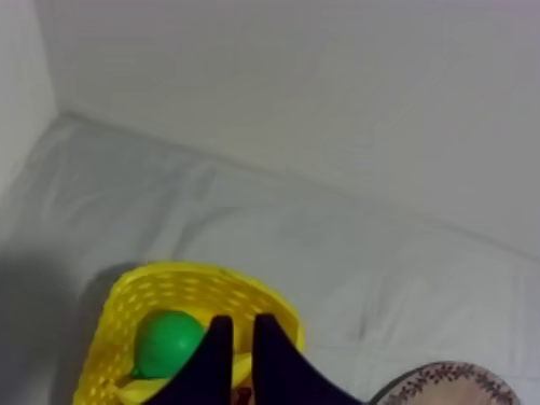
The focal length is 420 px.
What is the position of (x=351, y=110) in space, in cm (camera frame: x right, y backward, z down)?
(10.1, -49.4, -11.2)

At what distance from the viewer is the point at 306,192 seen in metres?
0.605

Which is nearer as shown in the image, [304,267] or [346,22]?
[346,22]

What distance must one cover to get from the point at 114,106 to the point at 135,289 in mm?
293

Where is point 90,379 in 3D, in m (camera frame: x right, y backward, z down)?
(-0.163, -0.333, 0.164)

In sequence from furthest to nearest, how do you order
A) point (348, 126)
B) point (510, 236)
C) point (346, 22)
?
point (510, 236) > point (348, 126) > point (346, 22)

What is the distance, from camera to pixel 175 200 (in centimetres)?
55.0

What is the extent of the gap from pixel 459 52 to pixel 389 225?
11.57 inches

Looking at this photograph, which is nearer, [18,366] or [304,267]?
[18,366]

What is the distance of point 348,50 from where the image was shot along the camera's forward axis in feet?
1.393

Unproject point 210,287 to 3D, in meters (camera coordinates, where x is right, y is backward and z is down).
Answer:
(-0.061, -0.426, 0.088)

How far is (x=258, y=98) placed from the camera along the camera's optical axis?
505mm

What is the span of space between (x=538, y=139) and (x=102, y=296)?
58.4 centimetres

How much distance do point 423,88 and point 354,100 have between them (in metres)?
0.085

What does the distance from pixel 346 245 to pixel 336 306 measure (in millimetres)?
92

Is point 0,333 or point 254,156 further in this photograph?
point 254,156

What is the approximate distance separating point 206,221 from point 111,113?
21.4 cm

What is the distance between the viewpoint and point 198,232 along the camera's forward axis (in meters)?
0.536

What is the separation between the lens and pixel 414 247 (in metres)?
0.605

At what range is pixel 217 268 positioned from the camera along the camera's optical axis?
16.32 inches

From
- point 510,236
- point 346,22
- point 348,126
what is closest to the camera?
point 346,22

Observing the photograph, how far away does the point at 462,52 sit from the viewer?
1.284 ft

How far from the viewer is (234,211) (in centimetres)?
56.2
